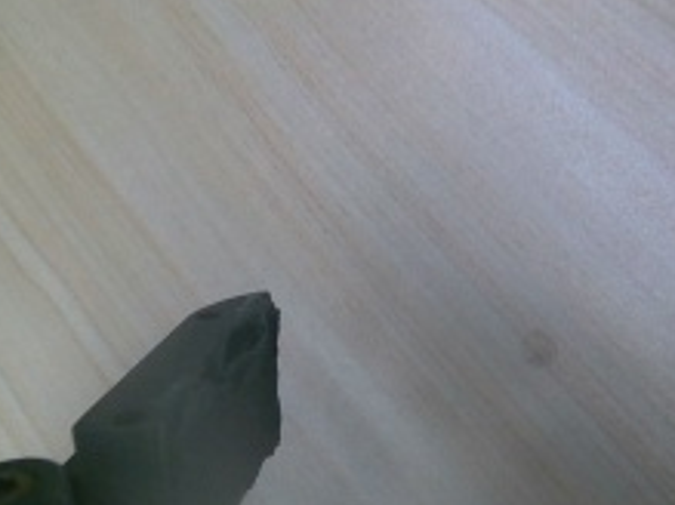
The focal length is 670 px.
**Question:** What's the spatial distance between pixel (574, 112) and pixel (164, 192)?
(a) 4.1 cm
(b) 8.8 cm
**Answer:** b

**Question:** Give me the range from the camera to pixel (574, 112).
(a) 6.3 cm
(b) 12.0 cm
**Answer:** b

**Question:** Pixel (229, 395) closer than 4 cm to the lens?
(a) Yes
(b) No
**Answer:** b

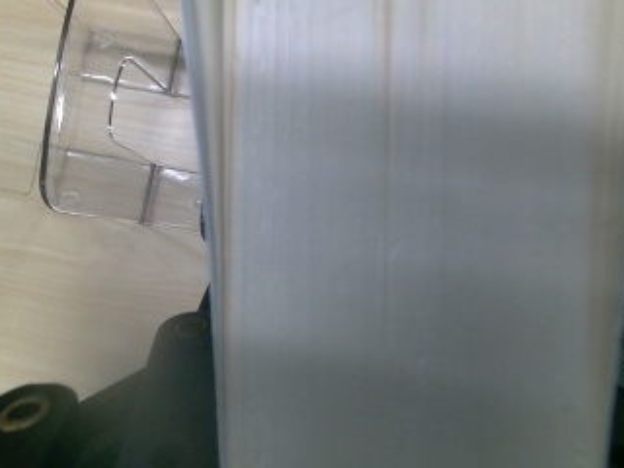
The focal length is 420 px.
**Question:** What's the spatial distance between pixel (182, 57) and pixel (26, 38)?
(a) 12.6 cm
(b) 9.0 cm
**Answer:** a

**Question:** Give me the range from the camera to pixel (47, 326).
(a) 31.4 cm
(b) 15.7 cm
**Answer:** a

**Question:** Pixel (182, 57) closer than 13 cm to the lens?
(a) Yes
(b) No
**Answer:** b

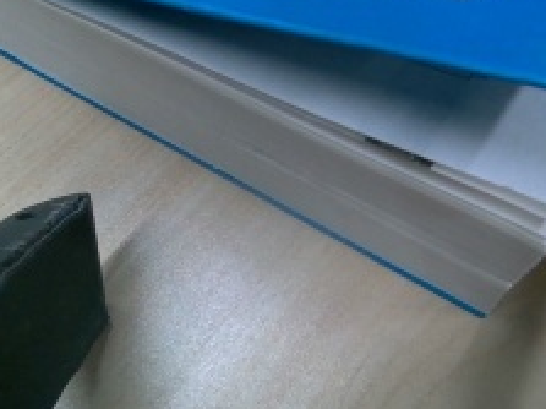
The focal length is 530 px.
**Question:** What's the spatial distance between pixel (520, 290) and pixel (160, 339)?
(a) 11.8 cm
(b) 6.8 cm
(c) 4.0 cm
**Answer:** b

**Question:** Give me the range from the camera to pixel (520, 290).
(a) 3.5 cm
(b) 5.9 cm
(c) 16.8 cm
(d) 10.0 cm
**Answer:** d

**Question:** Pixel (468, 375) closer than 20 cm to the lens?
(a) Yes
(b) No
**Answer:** a

